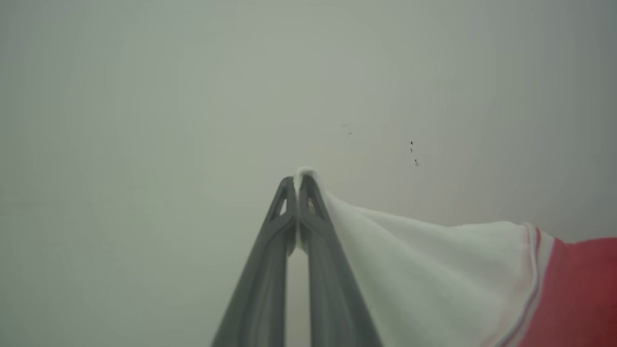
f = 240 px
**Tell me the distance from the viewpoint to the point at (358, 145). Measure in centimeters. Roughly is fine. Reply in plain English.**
In this image, the depth of the point at (358, 145) is roughly 53 centimetres.

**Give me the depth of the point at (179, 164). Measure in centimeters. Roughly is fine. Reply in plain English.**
From the viewpoint of this photo, the point at (179, 164) is 47 centimetres away.

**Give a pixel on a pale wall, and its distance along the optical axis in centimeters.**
(144, 121), 46 centimetres

